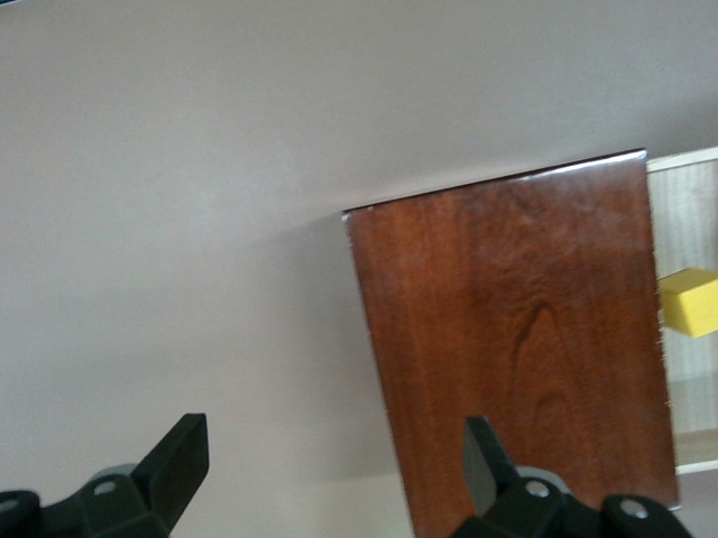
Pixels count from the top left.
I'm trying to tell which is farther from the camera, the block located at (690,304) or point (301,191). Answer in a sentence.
In this photo, of the block located at (690,304) and point (301,191), the more distant one is point (301,191).
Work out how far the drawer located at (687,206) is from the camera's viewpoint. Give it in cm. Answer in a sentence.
Seen from the camera, the drawer located at (687,206) lies at a depth of 46.0 cm.
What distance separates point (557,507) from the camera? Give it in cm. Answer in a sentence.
From the viewpoint of this photo, point (557,507) is 9.8 cm away.
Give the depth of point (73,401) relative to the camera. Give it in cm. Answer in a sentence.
The estimated depth of point (73,401) from the camera is 67.1 cm.
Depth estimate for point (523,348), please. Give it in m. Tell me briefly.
The camera sees point (523,348) at a depth of 0.392 m.
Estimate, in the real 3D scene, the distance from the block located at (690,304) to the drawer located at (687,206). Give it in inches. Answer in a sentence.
A string stretched from the block located at (690,304) to the drawer located at (687,206) would measure 4.3 in.
